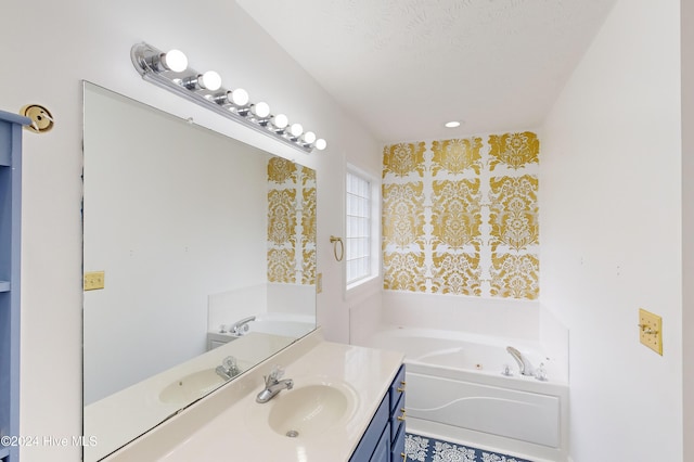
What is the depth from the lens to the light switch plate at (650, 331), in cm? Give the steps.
Opposite edges: (640, 308), (662, 355)
Physical size parallel to the image plane: about 17.8 cm
Size in the image = sqrt((662 - 640)^2 + (355 - 308)^2) = 52 px
Focal length: about 330 px
Distance = focal length * physical size / size in the image = 330 * 17.8 / 52 = 113.0 cm
